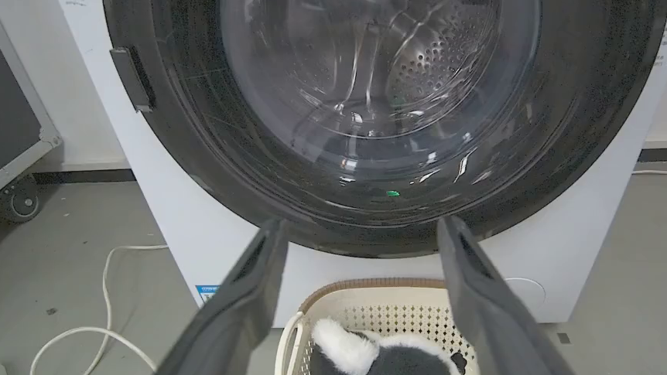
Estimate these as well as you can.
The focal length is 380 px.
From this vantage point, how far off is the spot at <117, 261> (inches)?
35.2 in
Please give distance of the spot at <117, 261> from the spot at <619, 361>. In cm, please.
101.7 cm
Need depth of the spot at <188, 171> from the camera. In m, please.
0.442 m
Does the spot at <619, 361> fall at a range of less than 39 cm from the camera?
No
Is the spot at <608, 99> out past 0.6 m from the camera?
No
